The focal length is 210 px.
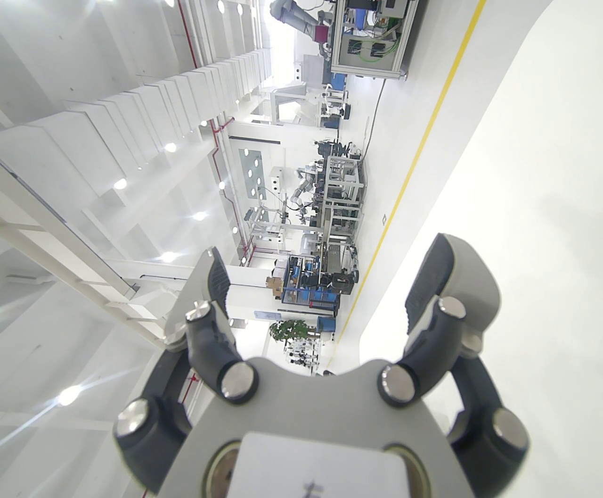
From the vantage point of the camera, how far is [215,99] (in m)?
4.145

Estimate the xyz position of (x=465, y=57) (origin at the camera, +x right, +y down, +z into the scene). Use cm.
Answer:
(104.2, -125.3, 150.4)

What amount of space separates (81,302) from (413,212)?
18.850 feet

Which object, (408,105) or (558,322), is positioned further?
(408,105)

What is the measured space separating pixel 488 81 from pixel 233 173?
6.022m

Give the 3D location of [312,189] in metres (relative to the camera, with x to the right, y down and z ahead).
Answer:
(-0.158, -0.911, 4.415)

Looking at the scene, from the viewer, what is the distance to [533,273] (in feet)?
0.692

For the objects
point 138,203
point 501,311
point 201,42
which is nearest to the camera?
point 501,311

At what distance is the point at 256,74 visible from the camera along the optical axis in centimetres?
511.3

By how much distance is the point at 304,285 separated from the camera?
516.0 centimetres

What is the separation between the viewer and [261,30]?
5092mm

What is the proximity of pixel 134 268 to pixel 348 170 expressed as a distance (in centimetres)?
469.9

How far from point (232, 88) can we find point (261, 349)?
7.115m

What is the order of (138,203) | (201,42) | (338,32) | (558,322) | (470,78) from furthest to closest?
(201,42)
(138,203)
(338,32)
(470,78)
(558,322)

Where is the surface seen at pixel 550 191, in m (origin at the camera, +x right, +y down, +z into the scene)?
(0.223, -0.040, 0.202)

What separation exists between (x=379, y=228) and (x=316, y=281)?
251.4cm

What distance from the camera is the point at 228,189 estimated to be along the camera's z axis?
20.110ft

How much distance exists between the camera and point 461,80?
1.521 metres

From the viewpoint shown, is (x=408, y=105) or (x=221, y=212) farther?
(x=221, y=212)

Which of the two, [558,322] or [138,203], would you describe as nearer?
[558,322]

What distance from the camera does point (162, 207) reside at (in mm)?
4421

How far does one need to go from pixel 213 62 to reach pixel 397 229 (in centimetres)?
501.7

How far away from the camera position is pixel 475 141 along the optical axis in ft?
1.007
